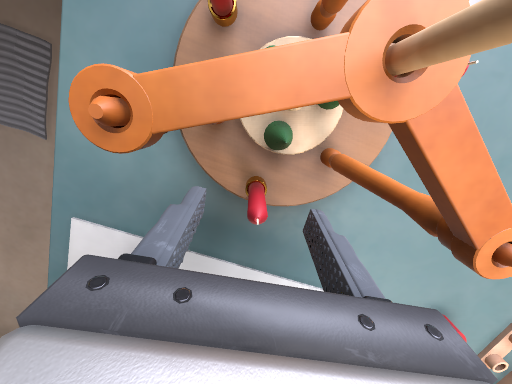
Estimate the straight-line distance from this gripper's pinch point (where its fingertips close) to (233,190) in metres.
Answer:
0.062

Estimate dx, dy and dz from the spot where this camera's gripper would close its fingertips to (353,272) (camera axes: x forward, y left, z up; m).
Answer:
(-0.056, -0.043, -0.023)

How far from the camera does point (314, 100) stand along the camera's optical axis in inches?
1.78

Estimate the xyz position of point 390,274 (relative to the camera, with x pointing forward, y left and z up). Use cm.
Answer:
(27.1, -17.1, -10.5)

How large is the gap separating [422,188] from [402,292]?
0.478 ft

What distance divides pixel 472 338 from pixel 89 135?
1.632ft

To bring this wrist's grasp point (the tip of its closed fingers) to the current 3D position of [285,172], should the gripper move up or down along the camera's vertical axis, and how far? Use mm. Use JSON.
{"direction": "up", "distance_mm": 32}

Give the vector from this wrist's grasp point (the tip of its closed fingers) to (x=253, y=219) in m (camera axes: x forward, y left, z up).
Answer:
(-0.012, 0.002, -0.005)

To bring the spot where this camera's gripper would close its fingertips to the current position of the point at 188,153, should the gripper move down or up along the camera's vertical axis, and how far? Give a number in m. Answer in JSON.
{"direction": "up", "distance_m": 0.052}

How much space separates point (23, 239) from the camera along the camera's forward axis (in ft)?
3.804

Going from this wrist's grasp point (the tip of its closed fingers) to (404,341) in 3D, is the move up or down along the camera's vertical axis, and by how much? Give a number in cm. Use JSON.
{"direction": "down", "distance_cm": 2.6}

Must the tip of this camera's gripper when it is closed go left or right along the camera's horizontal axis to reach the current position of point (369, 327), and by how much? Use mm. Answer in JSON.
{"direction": "right", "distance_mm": 30}

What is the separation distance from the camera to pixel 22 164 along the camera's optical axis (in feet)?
3.346

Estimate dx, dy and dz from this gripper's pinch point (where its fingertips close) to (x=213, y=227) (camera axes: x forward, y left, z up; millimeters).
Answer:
(93, 49, -28)

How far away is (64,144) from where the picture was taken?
0.211m

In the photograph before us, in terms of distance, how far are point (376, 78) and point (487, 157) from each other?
0.110 feet

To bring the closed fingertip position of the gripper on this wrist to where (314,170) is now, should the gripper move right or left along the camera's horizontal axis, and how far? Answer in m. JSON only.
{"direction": "right", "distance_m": 0.055}

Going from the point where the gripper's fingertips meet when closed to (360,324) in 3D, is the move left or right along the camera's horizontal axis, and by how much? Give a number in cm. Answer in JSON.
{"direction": "right", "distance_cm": 2.8}

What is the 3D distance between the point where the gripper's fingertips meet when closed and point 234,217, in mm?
93

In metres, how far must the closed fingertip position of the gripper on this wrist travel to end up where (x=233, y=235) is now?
0.107
